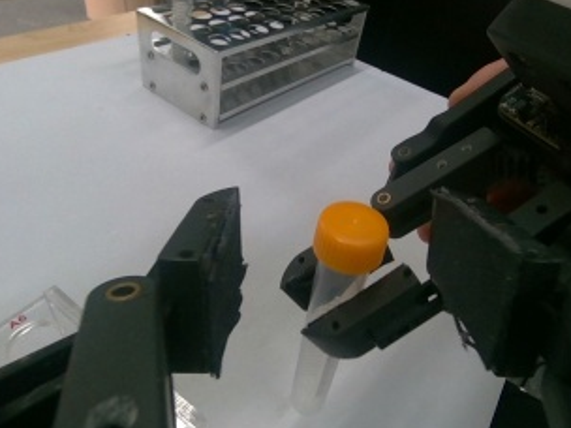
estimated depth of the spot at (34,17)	201.3 centimeters
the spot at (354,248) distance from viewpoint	11.6 centimeters
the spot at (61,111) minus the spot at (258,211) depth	5.0 centimeters
